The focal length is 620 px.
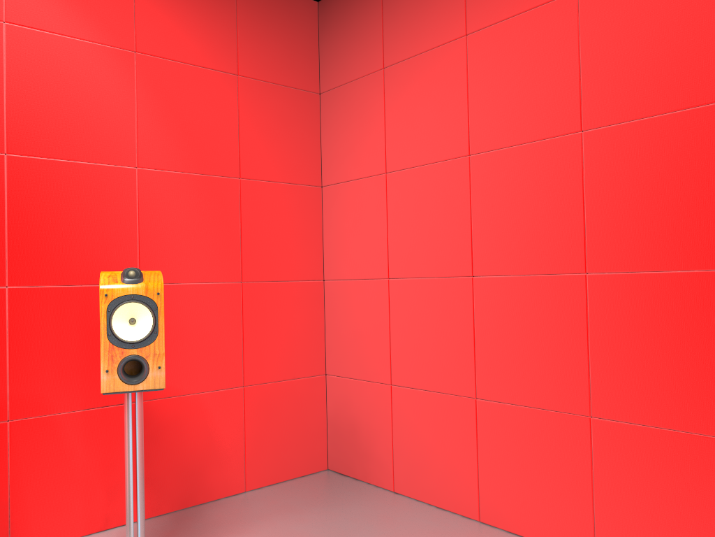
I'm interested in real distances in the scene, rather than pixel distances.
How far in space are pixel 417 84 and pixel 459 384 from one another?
1333 millimetres

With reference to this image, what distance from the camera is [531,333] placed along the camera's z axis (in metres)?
2.34

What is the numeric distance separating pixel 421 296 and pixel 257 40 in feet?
4.96

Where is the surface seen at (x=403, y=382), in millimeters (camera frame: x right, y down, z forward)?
(211, 523, 2853)

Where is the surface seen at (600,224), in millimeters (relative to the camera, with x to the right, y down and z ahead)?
(834, -152, 2128)

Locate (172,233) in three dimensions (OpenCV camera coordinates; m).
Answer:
(-0.82, -0.15, 2.75)

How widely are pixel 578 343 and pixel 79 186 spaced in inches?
79.5

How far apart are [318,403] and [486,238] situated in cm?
134

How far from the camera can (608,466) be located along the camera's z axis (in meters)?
2.11

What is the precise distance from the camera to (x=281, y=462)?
122 inches

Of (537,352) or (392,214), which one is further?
(392,214)

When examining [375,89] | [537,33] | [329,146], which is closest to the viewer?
[537,33]

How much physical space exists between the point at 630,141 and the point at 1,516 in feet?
8.52

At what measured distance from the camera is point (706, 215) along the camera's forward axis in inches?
73.7

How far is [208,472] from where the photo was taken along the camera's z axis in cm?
283

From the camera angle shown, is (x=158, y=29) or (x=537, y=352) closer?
(x=537, y=352)

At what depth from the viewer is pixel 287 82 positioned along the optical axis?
10.4 feet

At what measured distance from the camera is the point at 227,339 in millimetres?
2916

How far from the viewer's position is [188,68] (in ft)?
9.27

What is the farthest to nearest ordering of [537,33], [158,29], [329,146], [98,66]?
[329,146]
[158,29]
[98,66]
[537,33]

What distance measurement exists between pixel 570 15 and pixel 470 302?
3.73ft

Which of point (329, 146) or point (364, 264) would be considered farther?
point (329, 146)

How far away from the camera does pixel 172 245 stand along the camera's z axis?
2.75 metres
